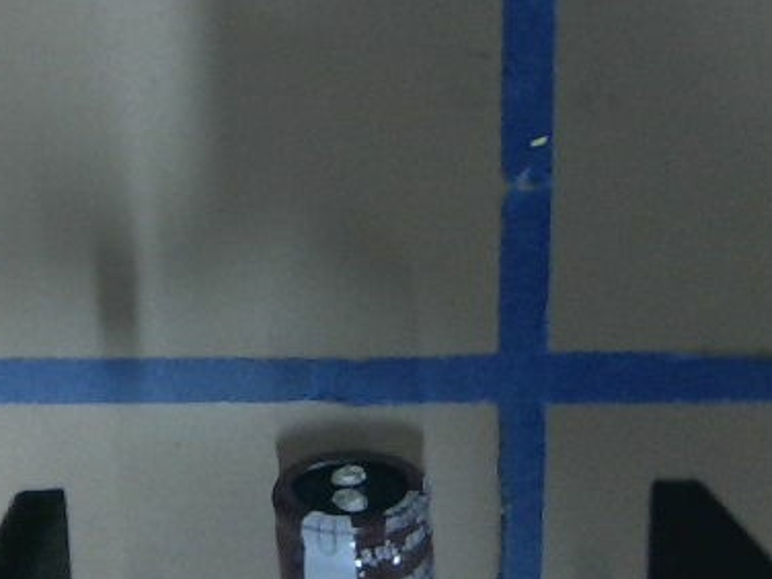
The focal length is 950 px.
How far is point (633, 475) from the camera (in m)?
0.197
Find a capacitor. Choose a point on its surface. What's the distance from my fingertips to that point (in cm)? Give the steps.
Where the fingertips would meet: pixel (350, 506), depth ≈ 16.0 cm
Capacitor: pixel (350, 510), depth ≈ 18.2 cm
Forward = object depth - fingertip depth = 18.2 - 16.0 = 2.2 cm
Right of the fingertips ≈ 0.2 cm
Down from the fingertips ≈ 0.9 cm
Total distance = √(forward² + right² + down²) = √(2.2² + 0.2² + 0.9²) = 2.4 cm
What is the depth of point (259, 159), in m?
0.191
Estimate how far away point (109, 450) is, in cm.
20.4
